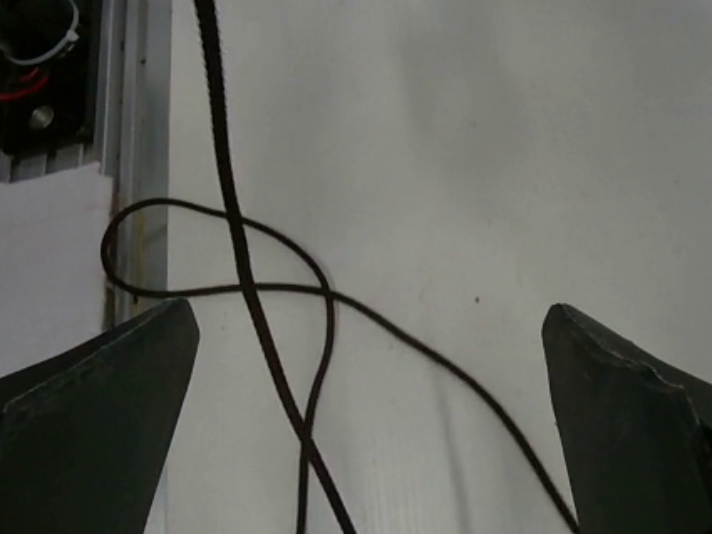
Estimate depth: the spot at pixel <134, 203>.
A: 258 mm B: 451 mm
B
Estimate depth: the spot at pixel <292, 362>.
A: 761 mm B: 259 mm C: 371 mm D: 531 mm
C
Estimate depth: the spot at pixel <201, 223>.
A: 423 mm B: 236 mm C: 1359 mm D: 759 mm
A
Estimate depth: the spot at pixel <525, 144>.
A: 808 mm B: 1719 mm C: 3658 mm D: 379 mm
D
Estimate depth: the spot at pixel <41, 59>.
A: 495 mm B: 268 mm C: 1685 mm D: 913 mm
A
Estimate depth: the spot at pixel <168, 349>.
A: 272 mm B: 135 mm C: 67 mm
B
